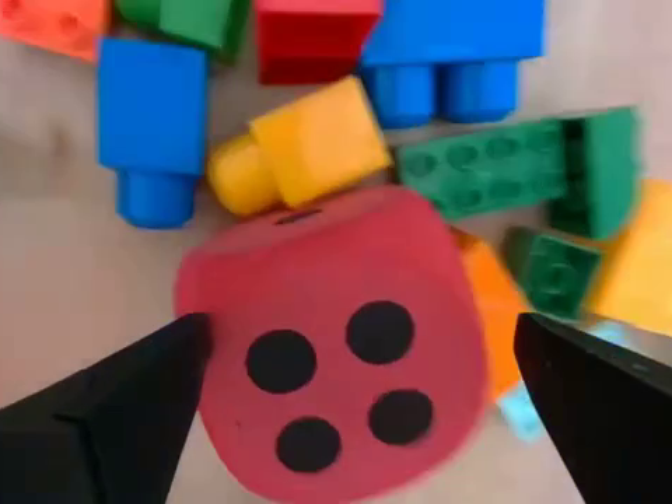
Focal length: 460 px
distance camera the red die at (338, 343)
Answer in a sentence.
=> The z-distance from the camera to the red die at (338, 343) is 0.108 meters.
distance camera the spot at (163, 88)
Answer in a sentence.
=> The z-distance from the camera to the spot at (163, 88) is 0.130 meters.
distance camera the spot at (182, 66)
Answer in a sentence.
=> The z-distance from the camera to the spot at (182, 66) is 0.130 meters.
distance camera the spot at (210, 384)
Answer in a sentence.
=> The z-distance from the camera to the spot at (210, 384) is 0.105 meters.
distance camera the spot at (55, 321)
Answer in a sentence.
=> The z-distance from the camera to the spot at (55, 321) is 0.170 meters.
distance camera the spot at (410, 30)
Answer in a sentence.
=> The z-distance from the camera to the spot at (410, 30) is 0.142 meters.
